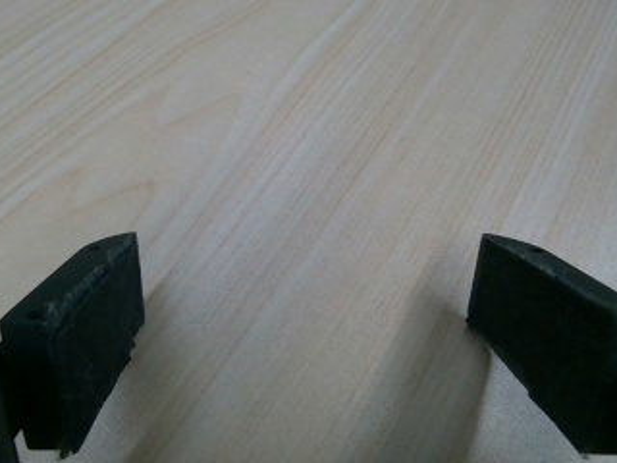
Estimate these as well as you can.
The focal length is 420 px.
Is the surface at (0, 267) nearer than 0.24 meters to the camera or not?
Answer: Yep.
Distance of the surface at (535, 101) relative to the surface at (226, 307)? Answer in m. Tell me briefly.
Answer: Measured point to point, the surface at (226, 307) and the surface at (535, 101) are 0.122 meters apart.
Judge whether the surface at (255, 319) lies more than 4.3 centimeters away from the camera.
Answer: Yep.
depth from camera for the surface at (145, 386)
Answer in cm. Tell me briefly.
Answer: The surface at (145, 386) appears at a camera distance of 9.3 centimeters.
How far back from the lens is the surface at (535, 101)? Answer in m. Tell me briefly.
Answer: Measured from the camera, the surface at (535, 101) is 0.146 meters away.
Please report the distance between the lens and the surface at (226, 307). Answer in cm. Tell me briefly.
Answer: Seen from the camera, the surface at (226, 307) lies at a depth of 10.3 centimeters.
